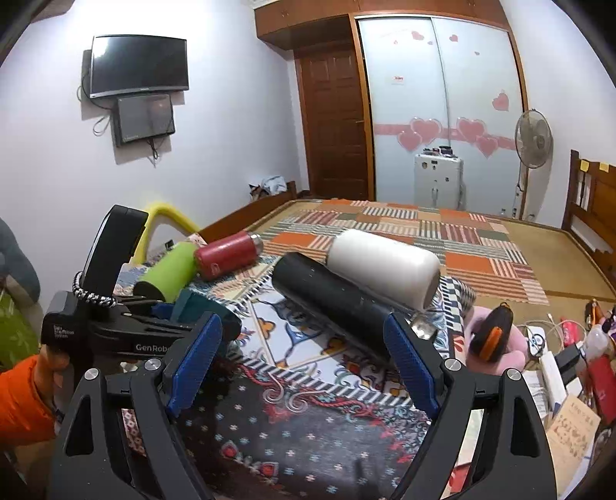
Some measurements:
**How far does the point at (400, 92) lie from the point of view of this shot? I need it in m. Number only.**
1.597

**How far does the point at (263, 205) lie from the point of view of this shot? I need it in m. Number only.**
1.304

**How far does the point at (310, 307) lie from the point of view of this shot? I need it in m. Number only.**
0.263

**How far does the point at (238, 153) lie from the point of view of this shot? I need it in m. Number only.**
1.924

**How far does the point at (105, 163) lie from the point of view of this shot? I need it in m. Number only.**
0.904

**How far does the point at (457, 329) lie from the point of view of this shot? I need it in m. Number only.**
0.232

